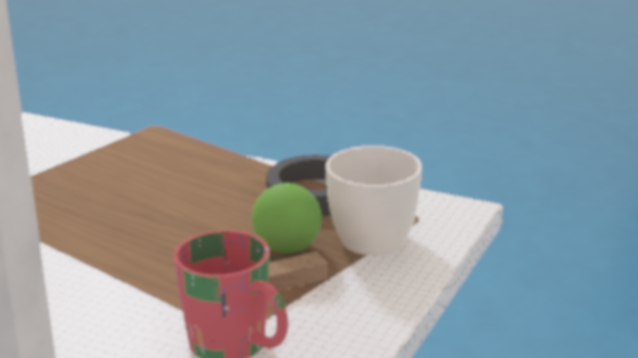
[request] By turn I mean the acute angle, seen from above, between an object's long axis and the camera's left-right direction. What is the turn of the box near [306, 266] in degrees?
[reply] 25
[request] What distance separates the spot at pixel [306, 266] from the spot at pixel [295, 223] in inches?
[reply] 2
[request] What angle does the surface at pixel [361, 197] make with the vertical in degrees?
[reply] 1
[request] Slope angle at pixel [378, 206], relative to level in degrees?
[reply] 87
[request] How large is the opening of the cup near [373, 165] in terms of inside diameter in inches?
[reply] 3
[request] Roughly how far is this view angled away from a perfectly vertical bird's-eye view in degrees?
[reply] 64
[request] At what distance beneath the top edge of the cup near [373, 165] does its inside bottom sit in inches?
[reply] 3
